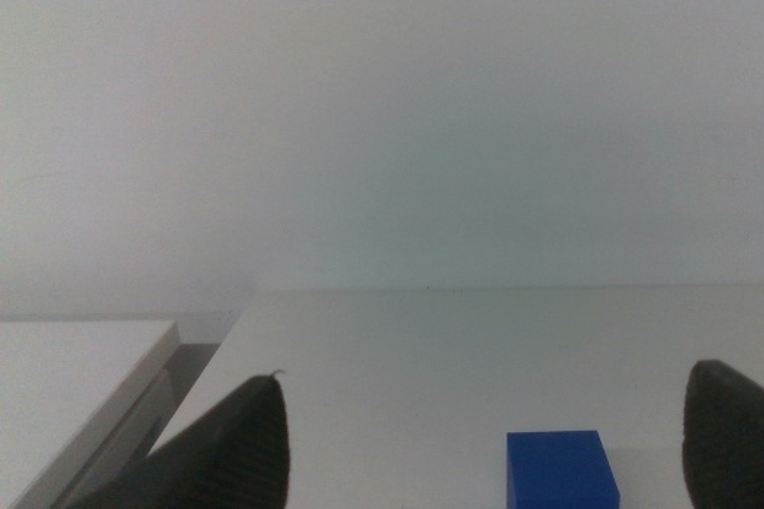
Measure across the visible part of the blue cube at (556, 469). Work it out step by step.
Real size ~ 5.3 cm
Edge pixels: (506, 469), (611, 469)
Size in pixels = 611 - 506 = 105 px
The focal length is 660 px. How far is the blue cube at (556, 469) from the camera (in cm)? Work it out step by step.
Depth = focal length * real size / size in pixels = 660 * 5.3 / 105 = 33.3 cm
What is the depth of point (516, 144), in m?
0.601
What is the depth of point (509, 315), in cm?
60.5
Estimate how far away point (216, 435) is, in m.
0.094
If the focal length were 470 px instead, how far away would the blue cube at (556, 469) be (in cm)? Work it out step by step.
Depth = focal length * real size / size in pixels = 470 * 5.3 / 105 = 23.7 cm
